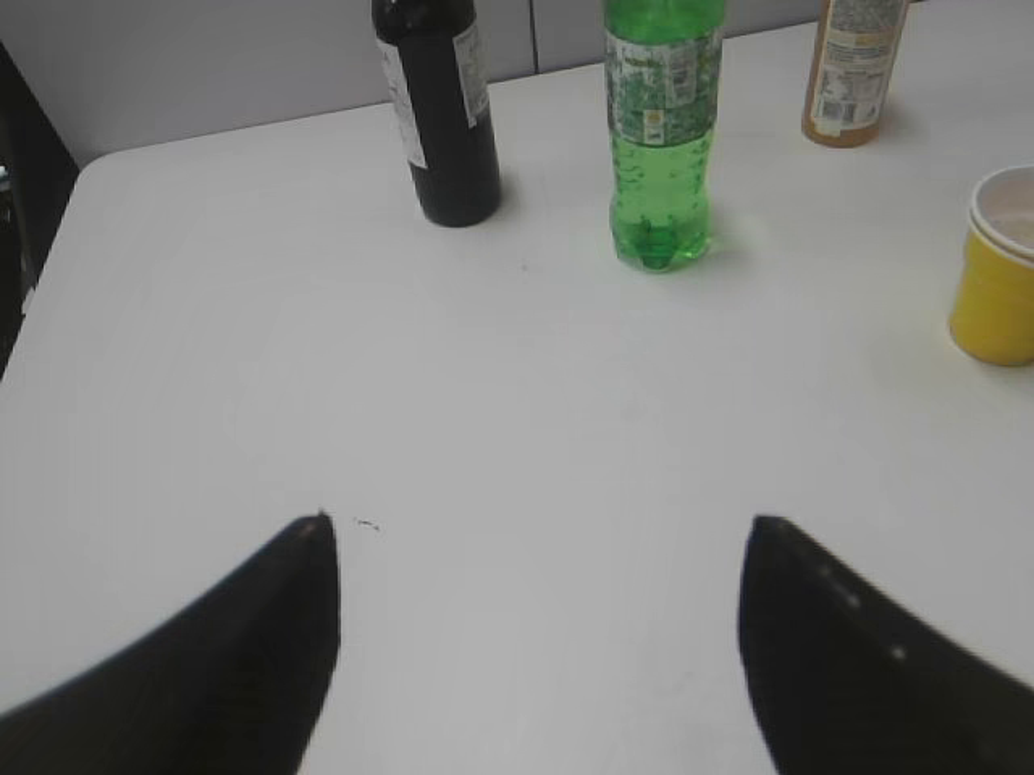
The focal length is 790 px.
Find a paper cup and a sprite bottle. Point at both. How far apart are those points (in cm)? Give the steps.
Paper cup: at (992, 318), depth: about 39.3 cm
Sprite bottle: at (663, 41), depth: about 37.8 cm
Offset across the image: about 21.0 cm
Depth offset = 39.3 - 37.8 = 1.5 cm
Straight-line distance = sqrt(offset across the image^2 + depth offset^2) = sqrt(21.0^2 + 1.5^2) = 21.1 cm
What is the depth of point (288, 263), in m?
0.538
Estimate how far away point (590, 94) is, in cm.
65.2
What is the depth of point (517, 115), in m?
0.639
